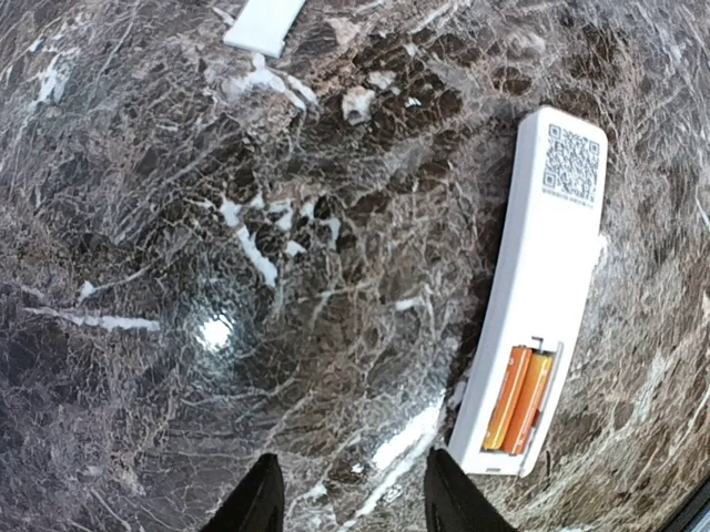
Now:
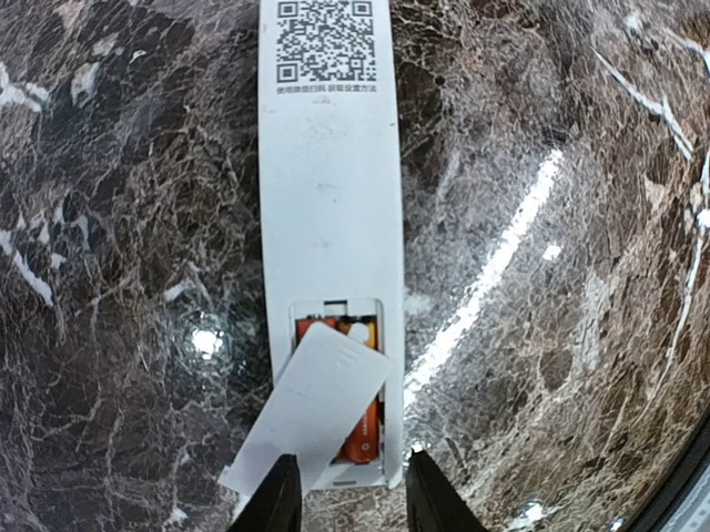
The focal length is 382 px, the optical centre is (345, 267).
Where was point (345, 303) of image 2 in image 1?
[541, 340]
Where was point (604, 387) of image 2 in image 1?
[645, 436]
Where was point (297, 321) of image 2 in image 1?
[513, 348]
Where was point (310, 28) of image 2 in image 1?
[566, 151]
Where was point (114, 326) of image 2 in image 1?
[338, 319]
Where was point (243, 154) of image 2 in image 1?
[485, 217]
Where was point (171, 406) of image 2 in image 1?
[365, 394]
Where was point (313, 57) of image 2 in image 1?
[565, 174]
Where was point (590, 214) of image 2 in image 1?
[667, 313]
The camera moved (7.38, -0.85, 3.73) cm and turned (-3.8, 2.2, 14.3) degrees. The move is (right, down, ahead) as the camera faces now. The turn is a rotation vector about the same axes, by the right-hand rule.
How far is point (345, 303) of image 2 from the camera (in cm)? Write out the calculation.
In image 1: (541, 340)
Lens distortion: too large to triangulate
Depth ≈ 9.8 cm
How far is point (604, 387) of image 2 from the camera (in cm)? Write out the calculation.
In image 1: (645, 436)
Lens distortion: too large to triangulate
Depth ≈ 12.8 cm
